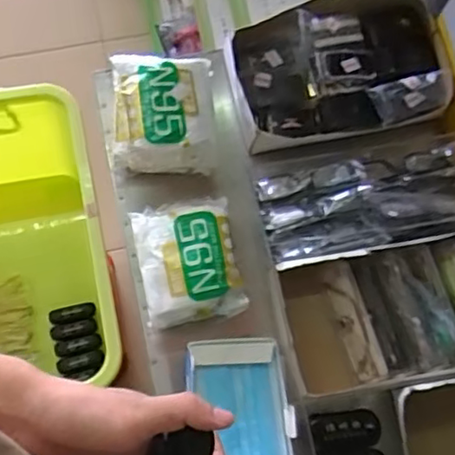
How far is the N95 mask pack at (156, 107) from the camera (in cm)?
77.1
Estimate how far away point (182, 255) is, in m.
0.717
